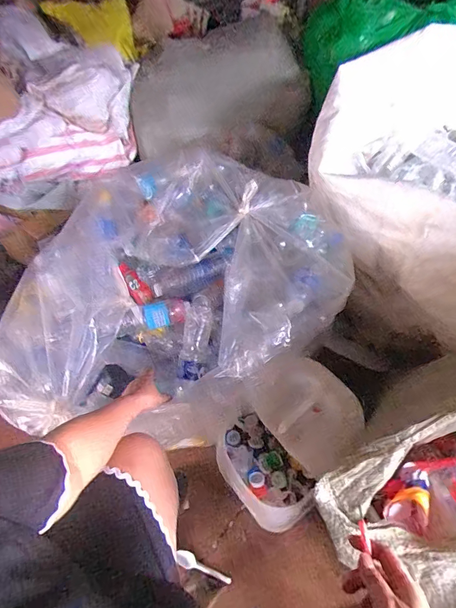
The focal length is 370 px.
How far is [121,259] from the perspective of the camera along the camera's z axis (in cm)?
98.4

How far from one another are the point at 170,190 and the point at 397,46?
3.095 ft

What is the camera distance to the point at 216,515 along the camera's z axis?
945mm

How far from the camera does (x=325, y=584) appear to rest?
2.730 feet

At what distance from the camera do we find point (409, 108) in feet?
4.720

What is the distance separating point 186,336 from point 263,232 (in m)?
0.292

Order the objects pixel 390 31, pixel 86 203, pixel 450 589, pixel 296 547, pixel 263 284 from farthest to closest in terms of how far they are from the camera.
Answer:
pixel 390 31 > pixel 86 203 > pixel 296 547 > pixel 263 284 > pixel 450 589

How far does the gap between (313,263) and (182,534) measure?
2.466 feet

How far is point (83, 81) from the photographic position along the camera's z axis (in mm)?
1268

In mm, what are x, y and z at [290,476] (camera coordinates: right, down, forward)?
(132, 362, 768)

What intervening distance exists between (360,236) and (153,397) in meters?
0.591

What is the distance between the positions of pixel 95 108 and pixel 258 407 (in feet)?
3.981

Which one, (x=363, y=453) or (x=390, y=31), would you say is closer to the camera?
(x=363, y=453)

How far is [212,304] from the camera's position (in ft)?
2.904

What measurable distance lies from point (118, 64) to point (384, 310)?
1294 mm

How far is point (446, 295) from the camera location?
0.808 metres

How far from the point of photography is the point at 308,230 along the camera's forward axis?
2.705ft

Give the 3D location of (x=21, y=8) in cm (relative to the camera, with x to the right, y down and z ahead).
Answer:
(-69.5, -99.1, 122.9)

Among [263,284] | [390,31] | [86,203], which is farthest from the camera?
[390,31]

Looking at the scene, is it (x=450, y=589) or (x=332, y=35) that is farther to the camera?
(x=332, y=35)

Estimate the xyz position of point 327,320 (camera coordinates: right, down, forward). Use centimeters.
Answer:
(21.0, 3.4, 77.3)

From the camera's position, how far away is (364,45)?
1286 mm

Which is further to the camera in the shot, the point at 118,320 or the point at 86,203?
the point at 86,203
